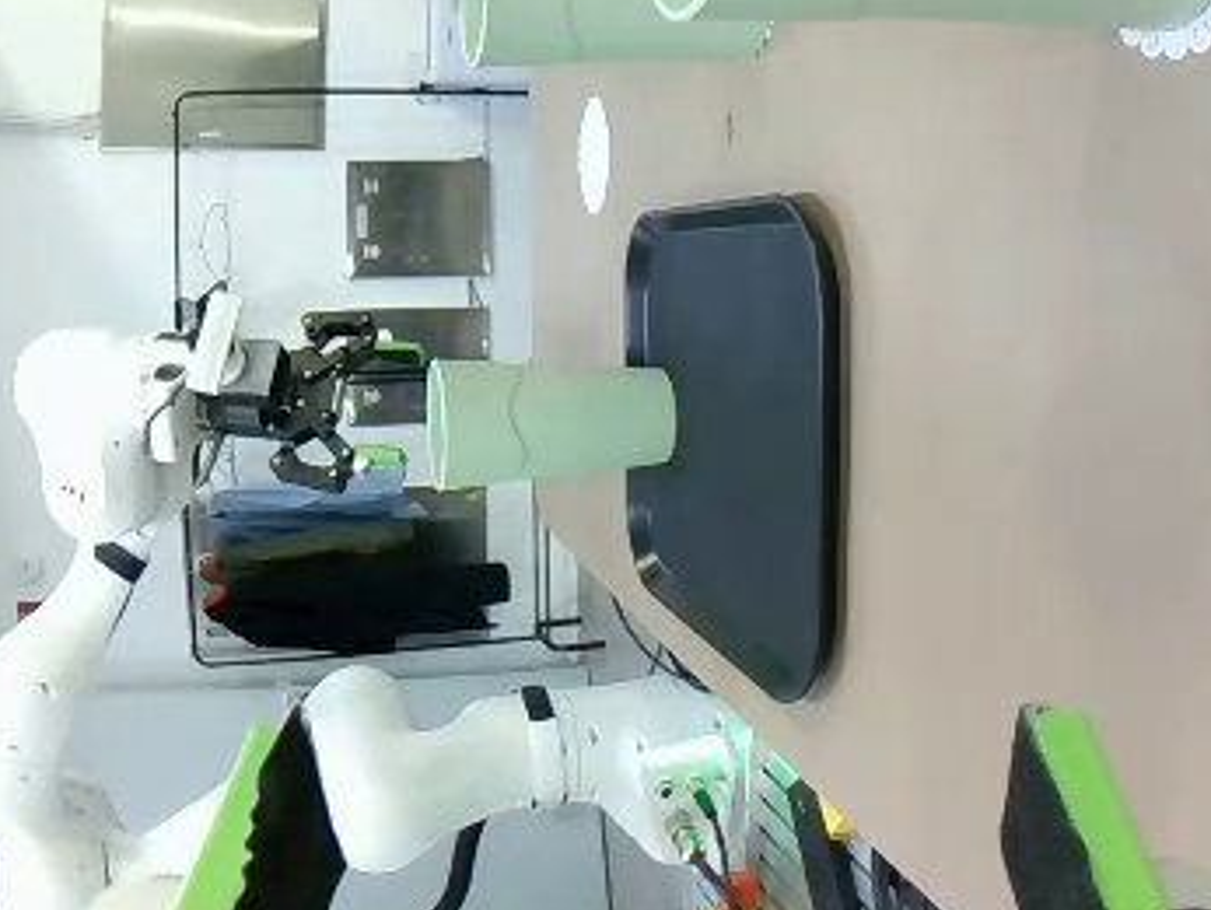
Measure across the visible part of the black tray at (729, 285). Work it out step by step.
Physical size ≈ 26.2 cm
Edge pixels: (735, 204), (735, 659)
Apparent size = 659 − 204 = 455 px
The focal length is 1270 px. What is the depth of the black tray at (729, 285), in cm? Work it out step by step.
Distance = focal length × physical size ÷ apparent size = 1270 × 26.2 ÷ 455 = 73.1 cm
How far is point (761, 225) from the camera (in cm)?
67.6
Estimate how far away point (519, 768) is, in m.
1.122
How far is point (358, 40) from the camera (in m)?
4.372
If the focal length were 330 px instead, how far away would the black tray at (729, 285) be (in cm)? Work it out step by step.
Distance = focal length × physical size ÷ apparent size = 330 × 26.2 ÷ 455 = 19.0 cm
